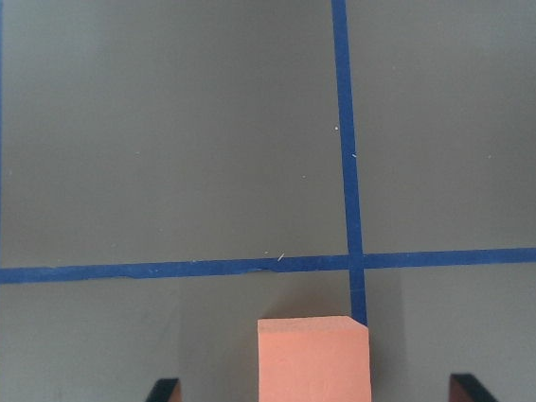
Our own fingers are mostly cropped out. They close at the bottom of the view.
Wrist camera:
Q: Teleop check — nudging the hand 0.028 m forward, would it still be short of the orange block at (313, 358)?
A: yes
